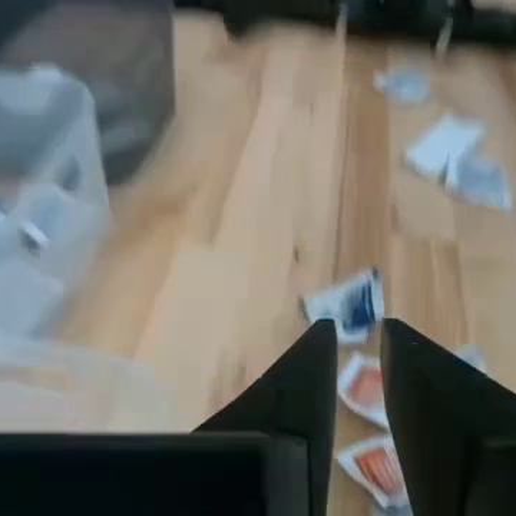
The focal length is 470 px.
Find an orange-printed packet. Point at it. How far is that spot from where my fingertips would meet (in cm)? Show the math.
Where the fingertips would meet: pixel (361, 343), depth ≈ 11.0 cm
Orange-printed packet: pixel (361, 394), depth ≈ 22.8 cm
Ahead = object depth − fingertip depth = 22.8 − 11.0 = 11.8 cm
Right of the fingertips ≈ 1.1 cm
Down from the fingertips ≈ 4.6 cm
Straight-line distance = √(ahead² + right² + down²) = √(11.8² + 1.1² + 4.6²) = 12.7 cm
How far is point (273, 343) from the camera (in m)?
0.243
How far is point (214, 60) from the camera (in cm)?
42.8
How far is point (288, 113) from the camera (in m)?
0.382
